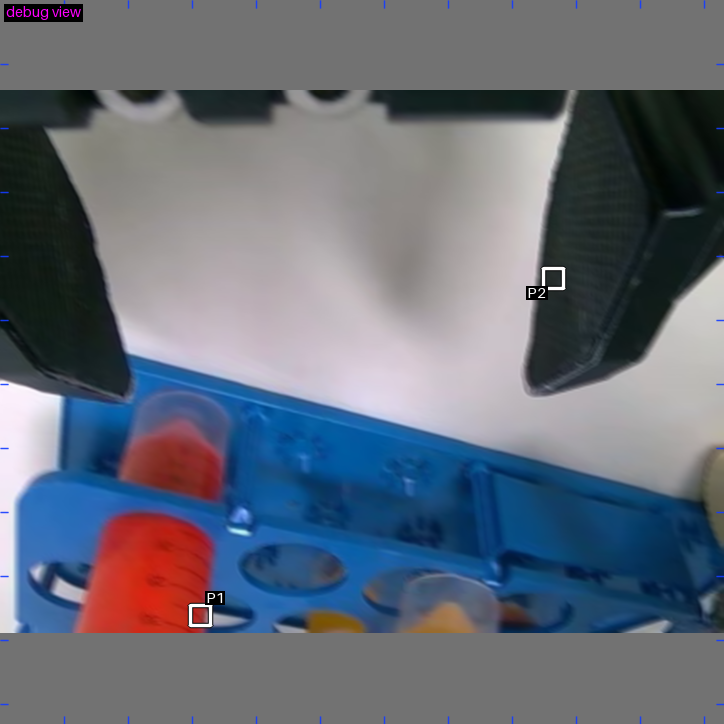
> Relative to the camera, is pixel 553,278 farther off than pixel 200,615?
No
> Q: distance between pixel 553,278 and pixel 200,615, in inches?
4in
